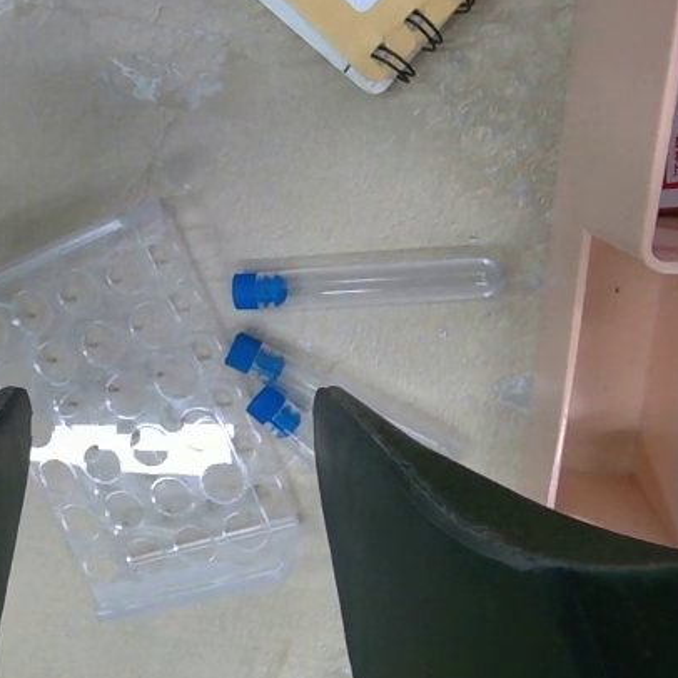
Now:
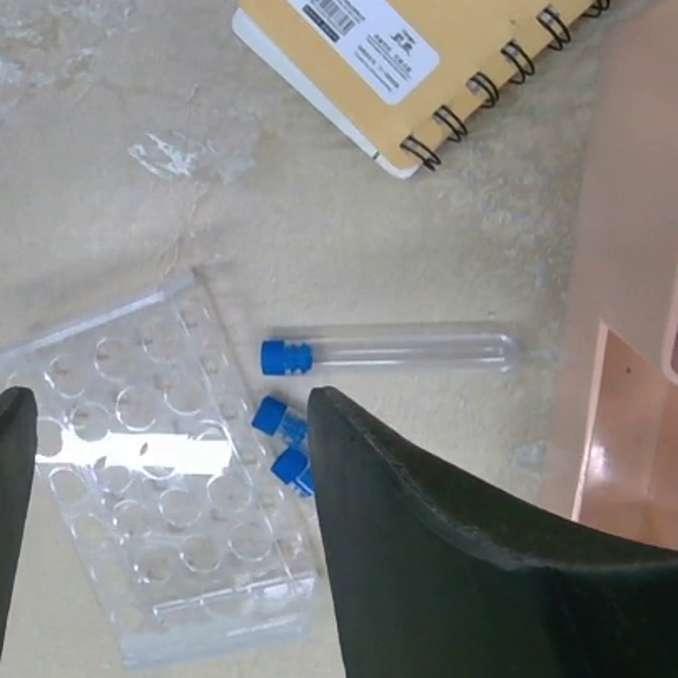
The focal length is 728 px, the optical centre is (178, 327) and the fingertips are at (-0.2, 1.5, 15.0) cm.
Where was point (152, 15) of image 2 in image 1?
out of view
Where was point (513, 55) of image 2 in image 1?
out of view
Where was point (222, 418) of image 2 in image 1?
[196, 358]
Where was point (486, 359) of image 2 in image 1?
[468, 287]
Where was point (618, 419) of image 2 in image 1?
[608, 342]
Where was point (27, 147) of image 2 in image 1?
out of view
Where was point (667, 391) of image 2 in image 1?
[656, 289]
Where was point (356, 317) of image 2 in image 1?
[330, 245]
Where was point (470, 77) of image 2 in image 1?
out of view
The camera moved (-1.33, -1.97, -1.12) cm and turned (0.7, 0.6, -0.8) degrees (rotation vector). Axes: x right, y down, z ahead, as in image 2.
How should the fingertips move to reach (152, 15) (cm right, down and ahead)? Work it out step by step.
In image 1: out of view, so can't triangulate
Depth ~ 24.9 cm
Right of the camera = (x - centre x) * depth / focal length = (152 - 178) * 24.9 / 728 = -0.9 cm
Down from the camera = (y - centre y) * depth / focal length = (15 - 327) * 24.9 / 728 = -10.7 cm
From the fingertips = (right, down, depth) - fingertips = (-0.9, -10.7, 24.9) - (-0.2, 1.5, 15.0) = (-0.7, -12.2, 9.9) cm
Would closing now pinch that exact spot? no
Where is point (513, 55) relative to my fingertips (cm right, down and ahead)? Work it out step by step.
In image 1: out of view, so can't triangulate
Depth ~ 21.0 cm
Right of the camera = (x - centre x) * depth / focal length = (513 - 178) * 21.0 / 728 = 9.7 cm
Down from the camera = (y - centre y) * depth / focal length = (55 - 327) * 21.0 / 728 = -7.8 cm
From the fingertips = (right, down, depth) - fingertips = (9.7, -7.8, 21.0) - (-0.2, 1.5, 15.0) = (9.9, -9.3, 6.0) cm
Would closing now pinch that exact spot? no
